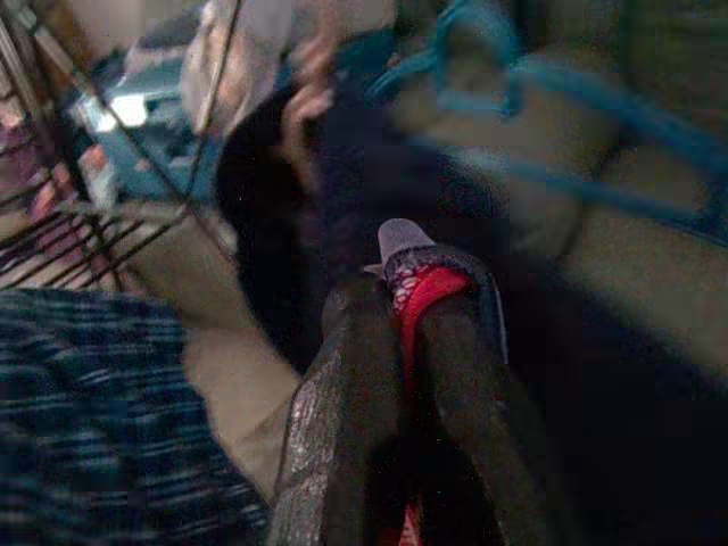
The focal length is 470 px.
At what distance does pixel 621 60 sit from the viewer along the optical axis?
85.4cm

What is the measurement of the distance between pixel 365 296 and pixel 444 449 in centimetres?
2.8

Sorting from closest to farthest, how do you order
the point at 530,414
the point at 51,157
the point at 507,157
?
the point at 530,414
the point at 507,157
the point at 51,157

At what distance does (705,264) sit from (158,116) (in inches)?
34.84

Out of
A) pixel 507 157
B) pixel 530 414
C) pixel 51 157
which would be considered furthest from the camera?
pixel 51 157

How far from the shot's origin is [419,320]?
7.2cm

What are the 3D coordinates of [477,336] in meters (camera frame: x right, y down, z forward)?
(0.016, 0.009, 0.067)

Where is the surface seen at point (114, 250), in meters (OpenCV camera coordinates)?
(-0.517, -0.042, 0.929)

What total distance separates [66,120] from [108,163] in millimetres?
252

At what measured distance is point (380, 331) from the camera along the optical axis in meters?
0.069

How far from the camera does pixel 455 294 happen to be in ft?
0.247

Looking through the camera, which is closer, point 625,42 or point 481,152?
point 481,152

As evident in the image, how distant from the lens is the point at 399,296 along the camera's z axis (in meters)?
0.077

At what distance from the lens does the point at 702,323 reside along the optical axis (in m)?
0.468

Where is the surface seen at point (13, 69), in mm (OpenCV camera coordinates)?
(-544, -308, 700)

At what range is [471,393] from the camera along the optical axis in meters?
0.059

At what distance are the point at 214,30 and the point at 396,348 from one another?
75.4cm

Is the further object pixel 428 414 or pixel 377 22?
pixel 377 22

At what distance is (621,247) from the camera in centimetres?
54.3

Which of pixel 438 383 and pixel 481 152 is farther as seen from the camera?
pixel 481 152

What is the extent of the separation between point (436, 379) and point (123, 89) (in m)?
1.050

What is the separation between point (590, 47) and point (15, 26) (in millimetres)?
957

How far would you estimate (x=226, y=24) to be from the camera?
26.13 inches
